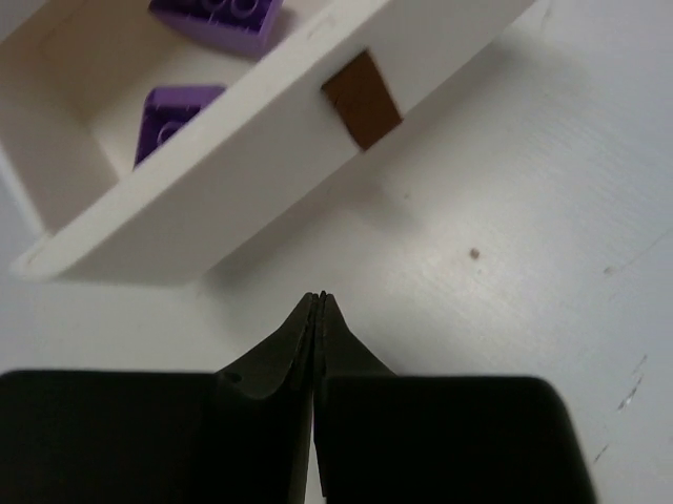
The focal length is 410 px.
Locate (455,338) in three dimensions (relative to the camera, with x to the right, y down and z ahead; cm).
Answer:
(7.1, 4.8, 24.6)

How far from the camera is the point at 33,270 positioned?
140mm

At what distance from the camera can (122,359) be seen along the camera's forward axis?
0.298 m

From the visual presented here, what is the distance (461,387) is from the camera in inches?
1.31

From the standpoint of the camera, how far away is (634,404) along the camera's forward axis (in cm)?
22.0

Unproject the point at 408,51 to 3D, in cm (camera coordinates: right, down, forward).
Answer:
(2.7, -7.7, 15.2)

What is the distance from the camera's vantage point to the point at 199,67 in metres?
0.214

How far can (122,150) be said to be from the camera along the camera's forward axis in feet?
0.712

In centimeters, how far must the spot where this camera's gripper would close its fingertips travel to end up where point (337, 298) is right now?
11.8

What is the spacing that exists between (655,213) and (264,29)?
233 mm

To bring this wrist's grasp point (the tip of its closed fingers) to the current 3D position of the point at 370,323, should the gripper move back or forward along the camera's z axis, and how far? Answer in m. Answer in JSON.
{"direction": "forward", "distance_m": 0.110}

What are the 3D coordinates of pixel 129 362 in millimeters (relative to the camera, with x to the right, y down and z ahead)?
(-150, 76, 296)

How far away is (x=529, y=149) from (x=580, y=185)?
0.120 ft

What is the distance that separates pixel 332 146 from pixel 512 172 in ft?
0.443

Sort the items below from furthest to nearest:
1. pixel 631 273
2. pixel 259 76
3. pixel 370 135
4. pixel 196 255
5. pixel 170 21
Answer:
pixel 631 273, pixel 170 21, pixel 196 255, pixel 370 135, pixel 259 76

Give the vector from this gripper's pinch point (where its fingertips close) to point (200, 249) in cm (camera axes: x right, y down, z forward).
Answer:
(-5.4, -2.1, 3.2)

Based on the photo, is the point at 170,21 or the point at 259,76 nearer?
the point at 259,76

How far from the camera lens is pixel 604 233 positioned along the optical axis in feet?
0.770

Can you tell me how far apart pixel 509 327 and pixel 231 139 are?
0.623ft

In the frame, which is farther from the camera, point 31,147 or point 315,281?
point 315,281

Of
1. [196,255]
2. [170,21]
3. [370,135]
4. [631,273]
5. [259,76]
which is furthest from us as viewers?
[631,273]

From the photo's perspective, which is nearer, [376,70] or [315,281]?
[376,70]

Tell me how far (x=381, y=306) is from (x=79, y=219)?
172 millimetres

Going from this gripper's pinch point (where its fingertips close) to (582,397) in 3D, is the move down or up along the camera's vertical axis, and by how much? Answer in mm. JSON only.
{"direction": "down", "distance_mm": 61}

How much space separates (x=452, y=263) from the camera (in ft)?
0.828

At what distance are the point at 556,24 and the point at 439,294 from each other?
7.36 inches

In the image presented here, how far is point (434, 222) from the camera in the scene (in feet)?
0.848
